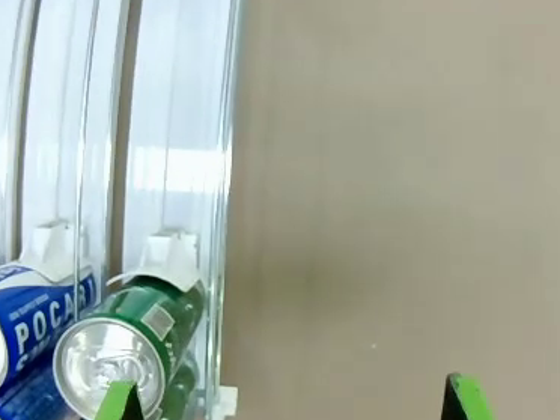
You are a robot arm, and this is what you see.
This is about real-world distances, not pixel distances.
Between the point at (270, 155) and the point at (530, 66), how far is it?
19.2 cm
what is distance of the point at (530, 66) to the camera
34.6 cm
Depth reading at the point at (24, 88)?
34.8 cm
